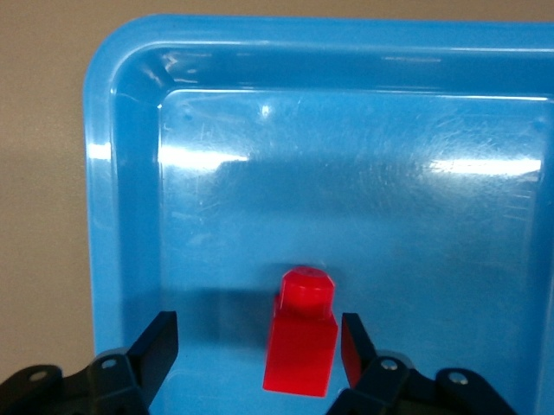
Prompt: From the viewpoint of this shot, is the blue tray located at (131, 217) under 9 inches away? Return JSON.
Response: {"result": true}

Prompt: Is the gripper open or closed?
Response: Open

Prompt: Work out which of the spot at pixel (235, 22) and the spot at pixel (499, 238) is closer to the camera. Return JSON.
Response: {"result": "spot at pixel (235, 22)"}

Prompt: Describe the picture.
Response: A small red block sits in a shiny blue plastic tray on a tan surface, with two black gripper fingers reaching in from the bottom edge.

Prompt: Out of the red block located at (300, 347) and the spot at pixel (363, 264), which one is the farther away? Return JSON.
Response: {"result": "spot at pixel (363, 264)"}

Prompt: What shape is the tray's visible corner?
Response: The tray's visible corner is rounded.

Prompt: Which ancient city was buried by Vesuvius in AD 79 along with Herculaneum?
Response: Pompeii was buried along with Herculaneum in that eruption.

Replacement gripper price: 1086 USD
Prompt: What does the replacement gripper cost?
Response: The replacement gripper costs 1086 USD.

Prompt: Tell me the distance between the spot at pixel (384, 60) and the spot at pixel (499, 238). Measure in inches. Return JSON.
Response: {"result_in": 4.5}

